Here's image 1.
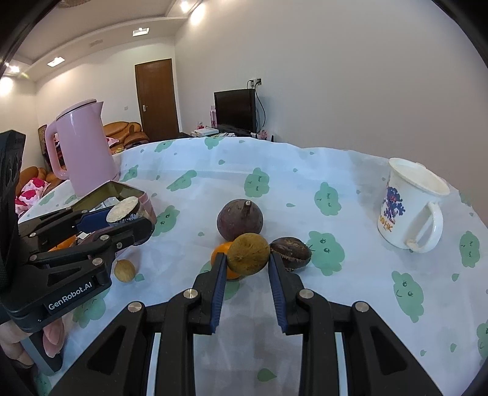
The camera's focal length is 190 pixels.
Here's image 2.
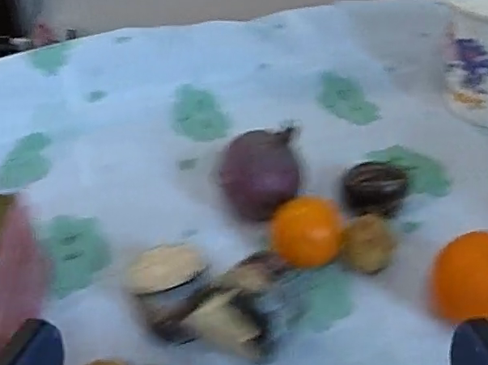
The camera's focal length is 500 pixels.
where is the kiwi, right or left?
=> right
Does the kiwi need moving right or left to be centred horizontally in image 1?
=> right
